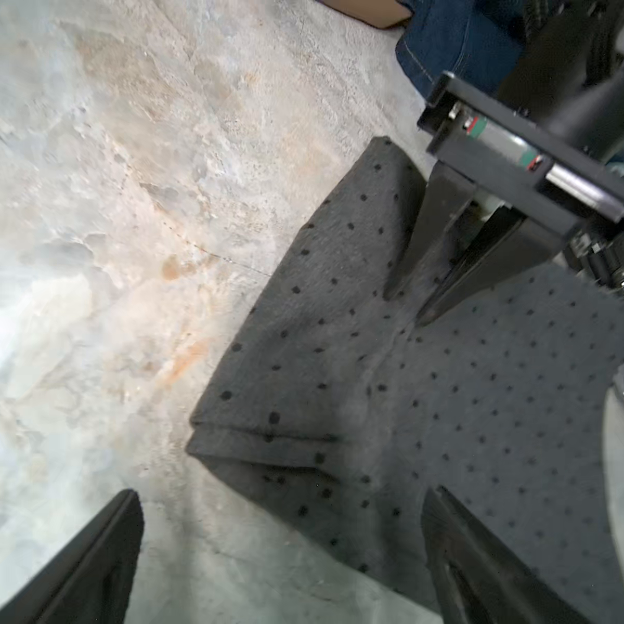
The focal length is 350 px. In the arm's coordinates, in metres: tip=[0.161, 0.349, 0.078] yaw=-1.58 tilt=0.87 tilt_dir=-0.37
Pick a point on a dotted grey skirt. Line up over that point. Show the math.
Dotted grey skirt: pixel (467, 406)
Spot straight below the gripper: (211, 482)
Gap right in the image ~ 0.154 m
Gap up in the image ~ 0.036 m
Image right, in the arm's axes = (cos(yaw), sin(yaw)) = (cos(-1.58), sin(-1.58)) = (-0.009, -1.000)
Image up, in the arm's axes = (-sin(yaw), cos(yaw)) = (1.000, -0.009)
Move = gap right * image right + gap up * image up = 0.154 * (-0.009, -1.000) + 0.036 * (1.000, -0.009) = (0.035, -0.154) m
Target = tip + move = (0.161, 0.349) + (0.035, -0.154) = (0.196, 0.195) m
Distance to move = sqrt(0.035**2 + (-0.154)**2) = 0.158 m
Lined up before the move (within 0.02 m)? 0.158 >= 0.02, so no
